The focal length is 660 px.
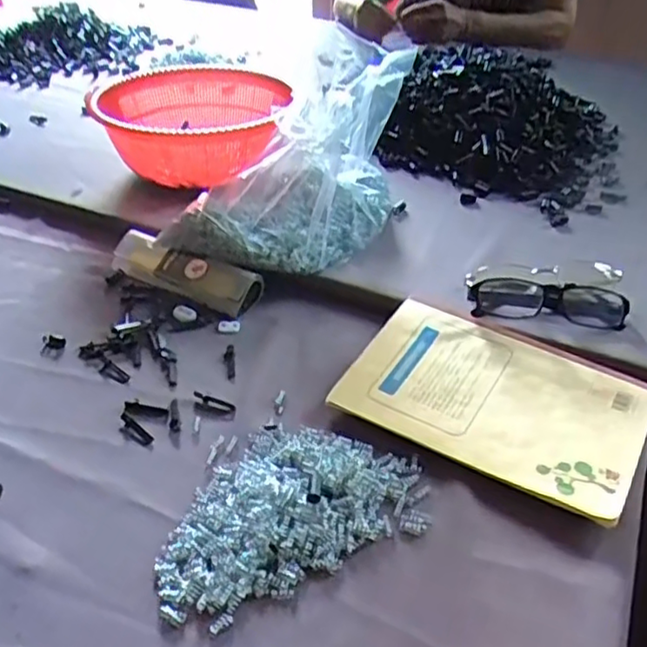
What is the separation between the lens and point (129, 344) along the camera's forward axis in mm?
559

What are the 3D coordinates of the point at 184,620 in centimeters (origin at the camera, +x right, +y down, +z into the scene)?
(-7.7, 16.4, 36.5)

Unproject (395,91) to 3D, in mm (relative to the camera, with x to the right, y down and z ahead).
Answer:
(70, -226, 644)

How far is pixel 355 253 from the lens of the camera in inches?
25.49

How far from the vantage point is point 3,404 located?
0.508 m

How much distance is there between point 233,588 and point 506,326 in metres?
0.304

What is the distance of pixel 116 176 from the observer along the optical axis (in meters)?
0.790

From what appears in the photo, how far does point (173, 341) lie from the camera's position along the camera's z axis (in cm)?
56.1

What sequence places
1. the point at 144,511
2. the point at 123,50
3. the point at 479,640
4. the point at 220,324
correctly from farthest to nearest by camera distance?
the point at 123,50, the point at 220,324, the point at 144,511, the point at 479,640

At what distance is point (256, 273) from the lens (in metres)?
0.611

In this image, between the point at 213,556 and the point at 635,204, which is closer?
the point at 213,556

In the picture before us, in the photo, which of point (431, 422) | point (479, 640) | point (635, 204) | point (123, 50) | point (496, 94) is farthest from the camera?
point (123, 50)

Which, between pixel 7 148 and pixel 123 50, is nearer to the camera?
pixel 7 148

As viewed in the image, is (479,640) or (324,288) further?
(324,288)

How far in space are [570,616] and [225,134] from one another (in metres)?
0.537

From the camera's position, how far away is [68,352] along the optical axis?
1.831ft

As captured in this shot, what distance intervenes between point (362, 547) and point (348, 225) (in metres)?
0.343

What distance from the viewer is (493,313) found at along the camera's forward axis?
0.558 meters

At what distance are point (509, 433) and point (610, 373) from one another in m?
0.113

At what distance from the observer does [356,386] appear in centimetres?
49.6

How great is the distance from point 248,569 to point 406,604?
9.3cm

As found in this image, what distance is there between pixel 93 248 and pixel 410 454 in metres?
0.416

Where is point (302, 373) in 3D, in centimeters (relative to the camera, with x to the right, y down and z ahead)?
(-1.7, 4.1, 53.9)
